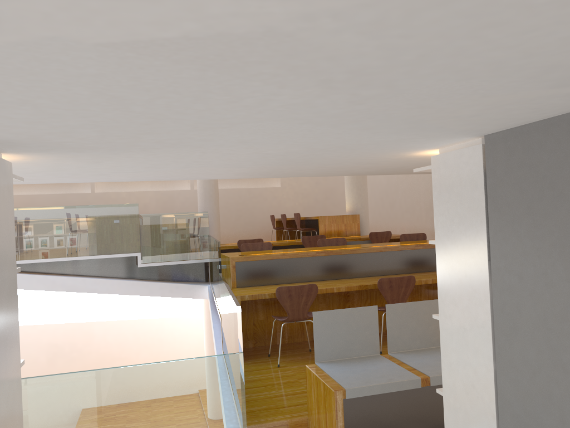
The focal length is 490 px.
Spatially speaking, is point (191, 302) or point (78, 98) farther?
point (191, 302)

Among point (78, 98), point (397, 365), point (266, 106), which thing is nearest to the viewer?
point (78, 98)

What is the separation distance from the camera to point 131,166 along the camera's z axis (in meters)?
2.22

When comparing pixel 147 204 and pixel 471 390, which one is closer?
pixel 471 390

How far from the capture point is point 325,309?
205 inches

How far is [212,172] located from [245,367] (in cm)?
227

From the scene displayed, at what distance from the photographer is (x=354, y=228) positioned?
8.75 m

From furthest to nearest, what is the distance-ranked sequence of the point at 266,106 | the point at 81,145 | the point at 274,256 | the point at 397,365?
the point at 274,256 > the point at 397,365 > the point at 81,145 > the point at 266,106

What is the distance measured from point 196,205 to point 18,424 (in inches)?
398

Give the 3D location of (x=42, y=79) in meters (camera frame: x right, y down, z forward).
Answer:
(-0.43, -0.24, 0.88)

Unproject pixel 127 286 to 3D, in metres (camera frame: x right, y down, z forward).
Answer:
(-2.42, 1.12, 7.59)

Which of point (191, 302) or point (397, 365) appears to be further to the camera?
point (191, 302)

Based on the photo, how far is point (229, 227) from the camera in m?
11.8

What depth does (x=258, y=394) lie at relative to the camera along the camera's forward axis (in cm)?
362

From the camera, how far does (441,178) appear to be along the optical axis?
208 centimetres

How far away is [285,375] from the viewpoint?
4031mm

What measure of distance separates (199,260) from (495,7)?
24.9 ft

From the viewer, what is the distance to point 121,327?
1115cm

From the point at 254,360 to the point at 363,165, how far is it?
8.33 feet

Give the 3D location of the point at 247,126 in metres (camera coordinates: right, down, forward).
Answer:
(-0.11, -0.25, 1.41)

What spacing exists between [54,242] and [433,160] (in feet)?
21.6

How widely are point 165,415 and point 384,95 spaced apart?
95.2 inches

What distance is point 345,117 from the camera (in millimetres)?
1355
